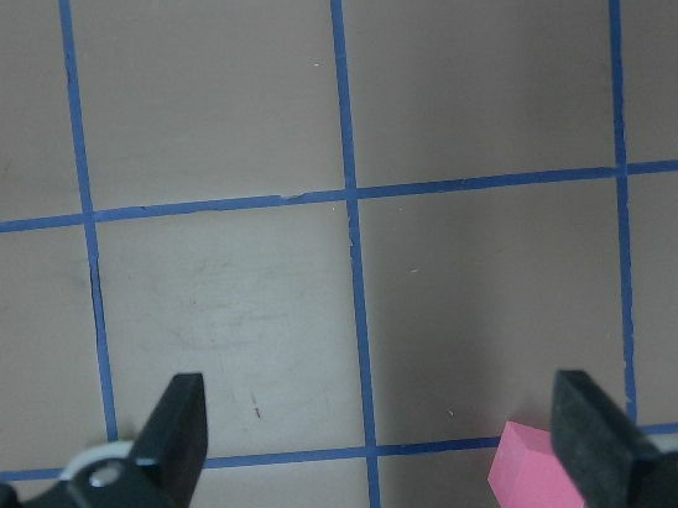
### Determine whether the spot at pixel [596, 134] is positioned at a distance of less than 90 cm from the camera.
yes

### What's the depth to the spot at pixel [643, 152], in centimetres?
It's 50.4 cm away.

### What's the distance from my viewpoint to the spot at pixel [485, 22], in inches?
Estimated at 19.4 in.

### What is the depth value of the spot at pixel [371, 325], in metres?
It's roughly 0.524 m from the lens.

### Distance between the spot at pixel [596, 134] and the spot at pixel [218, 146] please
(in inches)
~13.0 in

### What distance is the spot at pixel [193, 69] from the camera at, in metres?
About 0.501 m.

